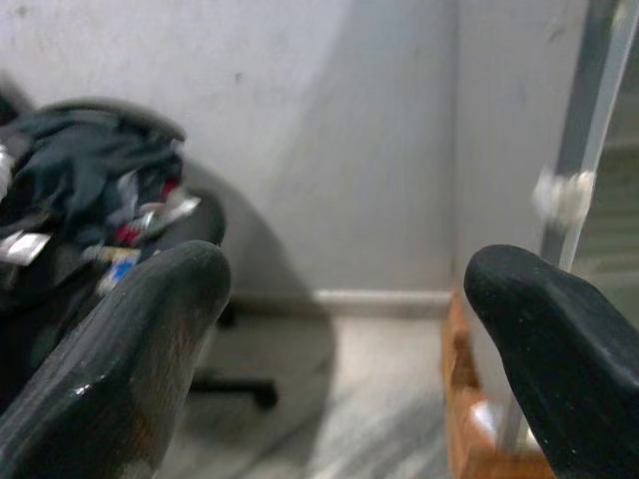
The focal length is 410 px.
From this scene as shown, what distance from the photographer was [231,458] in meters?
0.845

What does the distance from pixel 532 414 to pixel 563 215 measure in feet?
1.007

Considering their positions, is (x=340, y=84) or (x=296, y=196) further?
(x=296, y=196)

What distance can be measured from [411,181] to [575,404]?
79.9 centimetres

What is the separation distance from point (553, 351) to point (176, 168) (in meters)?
0.759

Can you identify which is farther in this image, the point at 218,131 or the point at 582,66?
the point at 218,131

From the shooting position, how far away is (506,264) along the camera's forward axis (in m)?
0.087

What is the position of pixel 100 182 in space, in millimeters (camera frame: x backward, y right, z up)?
(-638, -343, 91)

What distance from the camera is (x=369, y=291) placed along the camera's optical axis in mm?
1017

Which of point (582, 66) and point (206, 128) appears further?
point (206, 128)

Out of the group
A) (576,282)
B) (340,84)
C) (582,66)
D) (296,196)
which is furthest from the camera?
(296,196)

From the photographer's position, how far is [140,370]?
61 mm

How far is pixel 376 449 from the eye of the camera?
81.9 centimetres

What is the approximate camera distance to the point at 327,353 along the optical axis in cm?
99.7

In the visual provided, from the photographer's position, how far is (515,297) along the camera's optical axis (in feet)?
0.262

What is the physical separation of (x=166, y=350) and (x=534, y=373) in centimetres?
6.6

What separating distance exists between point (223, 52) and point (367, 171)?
0.353 metres

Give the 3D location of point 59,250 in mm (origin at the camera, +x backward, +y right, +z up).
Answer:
(-539, -343, -14)

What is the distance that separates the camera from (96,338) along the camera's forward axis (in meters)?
0.060

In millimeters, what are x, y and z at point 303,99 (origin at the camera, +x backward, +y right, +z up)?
(-774, -32, 267)

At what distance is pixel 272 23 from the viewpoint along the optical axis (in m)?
0.701

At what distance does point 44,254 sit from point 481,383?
2.198 feet

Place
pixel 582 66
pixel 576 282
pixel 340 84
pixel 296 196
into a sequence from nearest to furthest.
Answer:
pixel 576 282, pixel 582 66, pixel 340 84, pixel 296 196
